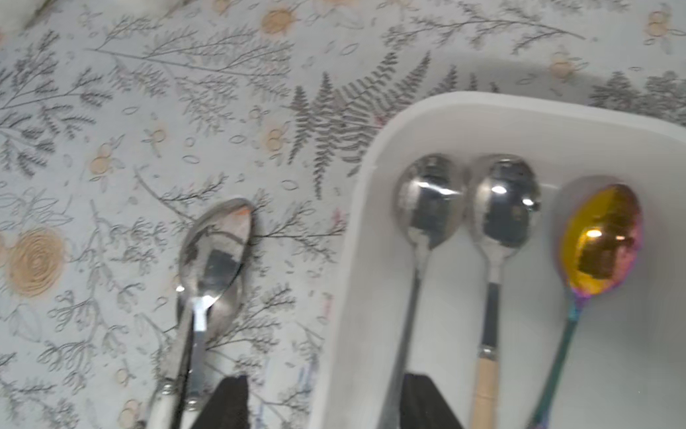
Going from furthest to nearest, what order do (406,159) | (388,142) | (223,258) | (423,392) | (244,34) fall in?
(244,34)
(223,258)
(406,159)
(388,142)
(423,392)

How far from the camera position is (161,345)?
0.257 metres

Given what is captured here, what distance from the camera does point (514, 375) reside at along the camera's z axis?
23.1cm

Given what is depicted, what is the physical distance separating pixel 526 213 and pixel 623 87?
0.328ft

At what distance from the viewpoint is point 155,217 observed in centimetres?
27.0

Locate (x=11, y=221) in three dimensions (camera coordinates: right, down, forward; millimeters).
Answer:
(-213, 3, 280)

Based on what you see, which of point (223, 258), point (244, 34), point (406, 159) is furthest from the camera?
point (244, 34)

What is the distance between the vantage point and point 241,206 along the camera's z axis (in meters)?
0.263

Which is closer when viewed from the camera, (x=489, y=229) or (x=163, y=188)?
(x=489, y=229)

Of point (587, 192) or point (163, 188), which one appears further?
point (163, 188)

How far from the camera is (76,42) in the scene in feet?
0.983

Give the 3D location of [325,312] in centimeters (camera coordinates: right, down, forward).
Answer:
(-1.0, 4.7, 25.0)

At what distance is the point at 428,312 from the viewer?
0.240 meters

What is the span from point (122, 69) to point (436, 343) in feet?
0.844

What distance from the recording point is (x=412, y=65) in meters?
0.271

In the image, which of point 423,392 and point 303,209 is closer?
point 423,392

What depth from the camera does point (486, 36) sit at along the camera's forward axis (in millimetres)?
269

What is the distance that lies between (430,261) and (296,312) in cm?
7.7

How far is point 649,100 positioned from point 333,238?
193 mm

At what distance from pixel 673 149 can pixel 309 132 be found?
17.8cm

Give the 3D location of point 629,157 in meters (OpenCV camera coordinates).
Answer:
(0.127, -0.025, 0.203)

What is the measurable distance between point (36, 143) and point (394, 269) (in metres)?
0.248

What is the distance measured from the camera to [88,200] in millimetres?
277
